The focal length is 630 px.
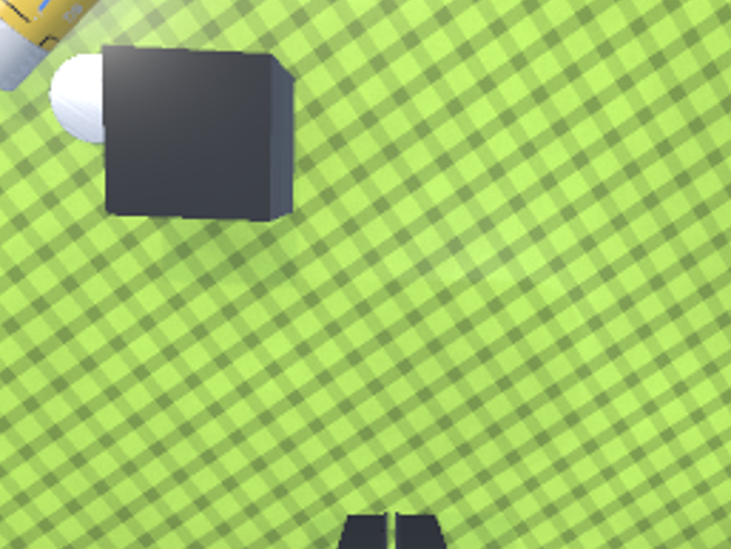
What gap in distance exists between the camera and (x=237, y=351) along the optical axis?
0.585 ft

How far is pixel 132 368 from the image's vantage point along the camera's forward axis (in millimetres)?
180

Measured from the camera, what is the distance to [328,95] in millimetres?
167

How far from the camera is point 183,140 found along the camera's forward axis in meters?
0.135

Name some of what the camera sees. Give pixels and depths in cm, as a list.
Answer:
- coin (81, 98): 16.7 cm
- block (197, 135): 13.5 cm

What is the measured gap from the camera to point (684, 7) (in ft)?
0.525

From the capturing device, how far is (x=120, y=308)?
17.7cm

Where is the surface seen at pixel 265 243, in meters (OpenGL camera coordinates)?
(-0.027, 0.008, -0.173)

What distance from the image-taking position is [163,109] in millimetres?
134

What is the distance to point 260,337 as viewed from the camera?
0.177 meters
